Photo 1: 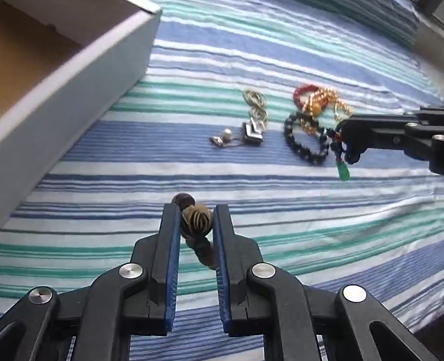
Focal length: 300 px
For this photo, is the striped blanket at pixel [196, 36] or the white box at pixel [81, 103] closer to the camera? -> The white box is closest.
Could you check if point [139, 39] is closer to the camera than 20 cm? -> Nope.
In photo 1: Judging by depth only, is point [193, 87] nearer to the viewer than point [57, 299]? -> Nope.
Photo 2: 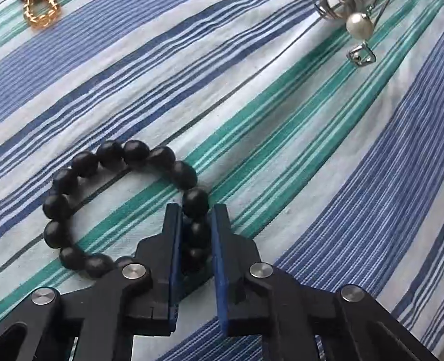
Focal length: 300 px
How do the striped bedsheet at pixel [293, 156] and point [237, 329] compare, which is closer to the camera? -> That's point [237, 329].
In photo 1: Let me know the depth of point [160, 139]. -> Estimated at 32.3 cm.
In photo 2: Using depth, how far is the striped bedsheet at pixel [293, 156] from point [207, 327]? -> roughly 8.9 cm
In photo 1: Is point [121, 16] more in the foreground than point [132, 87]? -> Yep.
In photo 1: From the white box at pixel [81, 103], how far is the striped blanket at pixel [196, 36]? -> Approximately 26.4 cm.
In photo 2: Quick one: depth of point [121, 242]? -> Roughly 12.6 cm from the viewpoint.
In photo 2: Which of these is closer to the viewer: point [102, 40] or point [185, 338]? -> Looks like point [185, 338].
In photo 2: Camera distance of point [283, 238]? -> Around 13.2 cm.
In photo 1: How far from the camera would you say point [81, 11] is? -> Around 29.1 cm.
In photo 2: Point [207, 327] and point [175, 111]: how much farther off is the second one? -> It's 2.9 cm farther away.
